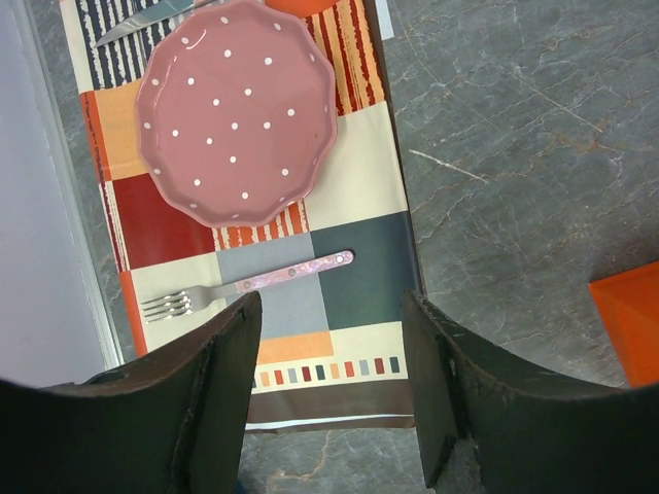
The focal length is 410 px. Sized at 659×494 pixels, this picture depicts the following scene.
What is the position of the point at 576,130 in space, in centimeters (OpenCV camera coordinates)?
(18.5, -9.1, 30.7)

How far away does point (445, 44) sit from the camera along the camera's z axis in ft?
1.069

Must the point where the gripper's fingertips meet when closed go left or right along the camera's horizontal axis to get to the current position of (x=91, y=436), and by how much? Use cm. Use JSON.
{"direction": "left", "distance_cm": 2.9}

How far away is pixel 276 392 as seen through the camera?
1.273 feet

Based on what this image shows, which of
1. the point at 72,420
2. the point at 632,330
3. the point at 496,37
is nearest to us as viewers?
the point at 72,420

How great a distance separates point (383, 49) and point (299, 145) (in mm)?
107

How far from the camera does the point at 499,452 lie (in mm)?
63

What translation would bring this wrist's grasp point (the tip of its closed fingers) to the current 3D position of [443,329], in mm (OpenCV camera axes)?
(30, 2, -45)

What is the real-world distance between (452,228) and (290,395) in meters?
0.216

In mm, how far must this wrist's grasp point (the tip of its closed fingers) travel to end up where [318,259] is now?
213

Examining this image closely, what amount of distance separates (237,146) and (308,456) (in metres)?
0.301

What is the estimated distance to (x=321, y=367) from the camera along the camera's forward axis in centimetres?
37.4

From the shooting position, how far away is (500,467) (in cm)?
6.5

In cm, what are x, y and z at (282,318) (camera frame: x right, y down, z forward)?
(-5.0, 6.6, 37.9)

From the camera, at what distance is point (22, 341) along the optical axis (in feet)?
1.372

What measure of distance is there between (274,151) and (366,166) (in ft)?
0.272

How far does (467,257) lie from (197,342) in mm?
279

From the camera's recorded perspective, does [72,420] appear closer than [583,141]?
Yes

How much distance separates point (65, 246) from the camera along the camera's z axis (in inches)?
19.25

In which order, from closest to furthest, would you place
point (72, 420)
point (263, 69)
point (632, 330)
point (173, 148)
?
point (72, 420)
point (632, 330)
point (263, 69)
point (173, 148)

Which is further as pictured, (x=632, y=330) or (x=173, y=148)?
(x=173, y=148)

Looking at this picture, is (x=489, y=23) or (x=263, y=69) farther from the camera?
(x=263, y=69)

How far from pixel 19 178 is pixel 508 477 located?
560mm

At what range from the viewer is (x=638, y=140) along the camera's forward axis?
0.297 m

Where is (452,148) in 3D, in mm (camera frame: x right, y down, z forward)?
(96, -82, 331)

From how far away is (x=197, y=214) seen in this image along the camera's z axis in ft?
1.211

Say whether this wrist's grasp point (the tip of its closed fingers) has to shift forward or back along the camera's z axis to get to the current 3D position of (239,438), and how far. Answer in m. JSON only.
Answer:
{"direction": "back", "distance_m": 0.035}
